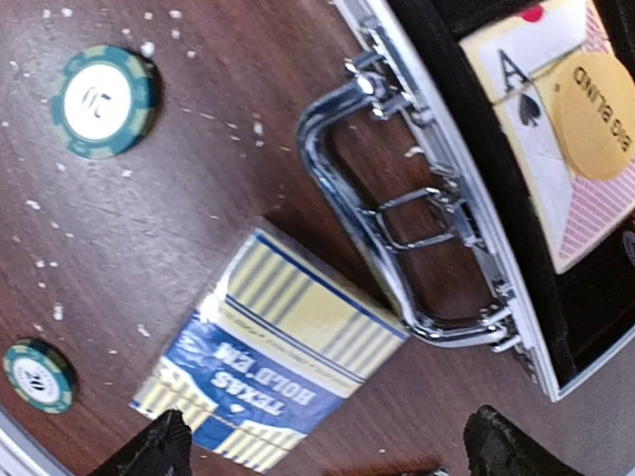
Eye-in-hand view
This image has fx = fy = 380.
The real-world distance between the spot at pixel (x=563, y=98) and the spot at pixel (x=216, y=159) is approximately 12.0 cm.
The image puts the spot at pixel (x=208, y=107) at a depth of 11.9 cm.
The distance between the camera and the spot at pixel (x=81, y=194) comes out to 12.2 cm.
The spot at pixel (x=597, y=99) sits 10.0 cm from the camera.
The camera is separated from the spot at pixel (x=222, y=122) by 12.1 cm.
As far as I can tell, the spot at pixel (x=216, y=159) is 12.4 cm from the camera.
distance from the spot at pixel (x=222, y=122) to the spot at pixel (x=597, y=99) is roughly 13.2 cm
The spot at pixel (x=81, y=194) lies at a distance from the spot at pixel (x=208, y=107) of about 5.9 cm.
